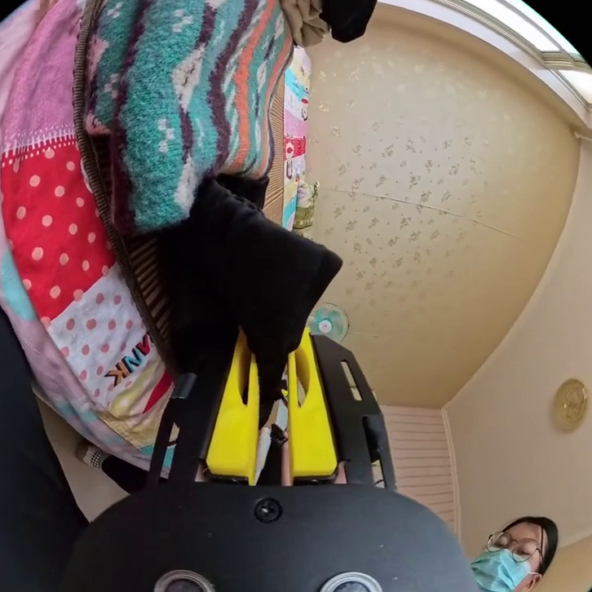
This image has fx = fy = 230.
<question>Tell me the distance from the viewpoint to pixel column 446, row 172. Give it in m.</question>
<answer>~1.51m</answer>
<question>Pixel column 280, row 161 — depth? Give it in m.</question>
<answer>~0.91m</answer>
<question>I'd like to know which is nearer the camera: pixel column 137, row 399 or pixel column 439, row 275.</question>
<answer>pixel column 137, row 399</answer>
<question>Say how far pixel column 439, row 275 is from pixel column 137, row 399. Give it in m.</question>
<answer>~2.38m</answer>
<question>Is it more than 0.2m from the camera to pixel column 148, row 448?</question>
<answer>yes</answer>
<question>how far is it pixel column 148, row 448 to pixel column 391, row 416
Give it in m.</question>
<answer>~3.53m</answer>
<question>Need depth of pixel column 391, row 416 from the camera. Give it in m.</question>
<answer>~2.96m</answer>
